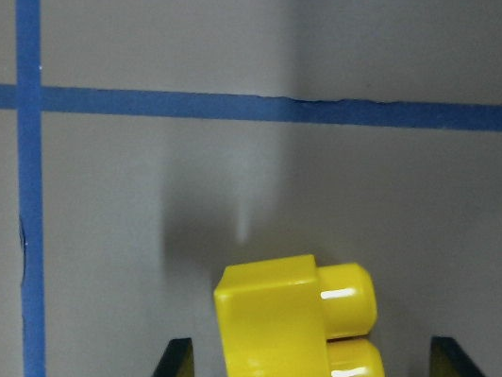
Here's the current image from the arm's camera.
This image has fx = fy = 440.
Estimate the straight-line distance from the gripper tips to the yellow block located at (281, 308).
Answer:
approx. 2.0 cm
